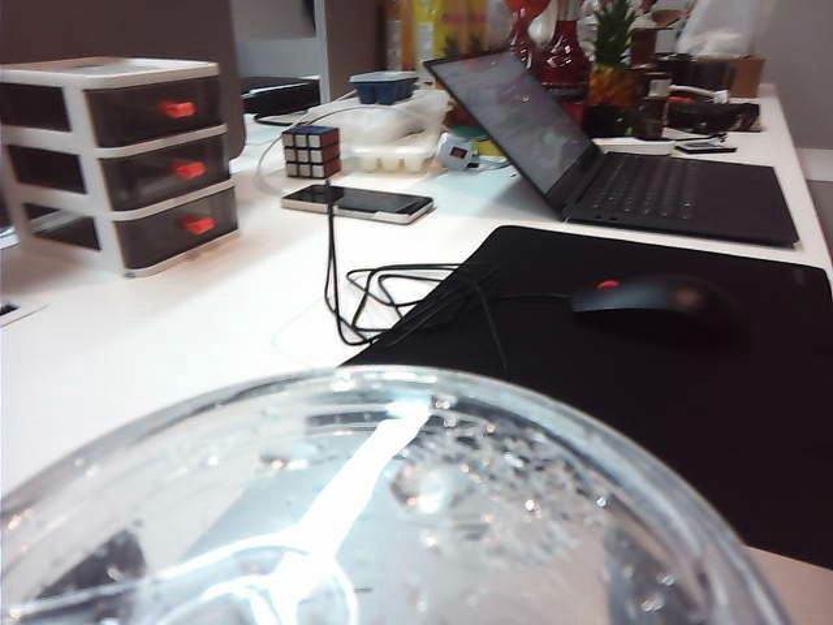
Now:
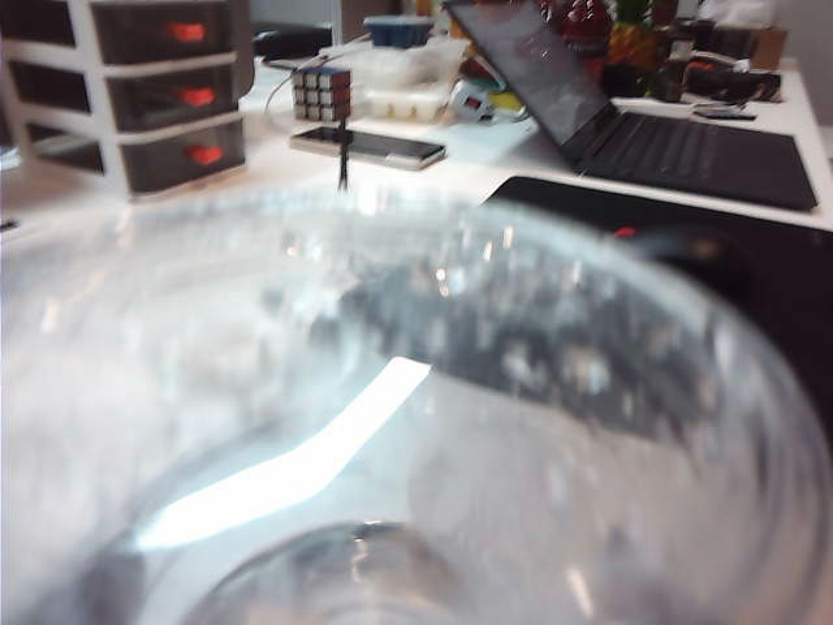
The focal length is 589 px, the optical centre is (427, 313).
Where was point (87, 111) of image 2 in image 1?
[82, 190]
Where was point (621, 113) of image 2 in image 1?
[603, 154]
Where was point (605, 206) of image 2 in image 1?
[590, 253]
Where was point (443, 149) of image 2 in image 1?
[431, 201]
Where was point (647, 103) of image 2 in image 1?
[629, 141]
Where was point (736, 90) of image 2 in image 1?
[715, 122]
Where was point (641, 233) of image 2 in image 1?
[623, 285]
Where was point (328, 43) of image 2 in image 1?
[316, 97]
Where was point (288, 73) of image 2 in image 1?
[278, 132]
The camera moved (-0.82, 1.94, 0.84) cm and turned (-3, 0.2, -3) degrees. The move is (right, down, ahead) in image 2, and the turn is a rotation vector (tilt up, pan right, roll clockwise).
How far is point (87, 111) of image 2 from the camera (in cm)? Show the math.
Match in image 1: (82, 190)
Lens distortion: small
Corrected for the turn = (82, 190) rotated by (3, -0.2, 3) degrees = (82, 139)
Shift in y = 139 - 111 = 28 px
Pixels from centre = 139 - 313 = -174 px
Depth = (focal length × move down - pixels from centre × move ahead) / shift = (589 × 1.94 - (-174) × 0.84) / 28 = (1142.66 - (-146.16)) / 28 = 1288.82 / 28 = 46.0 cm
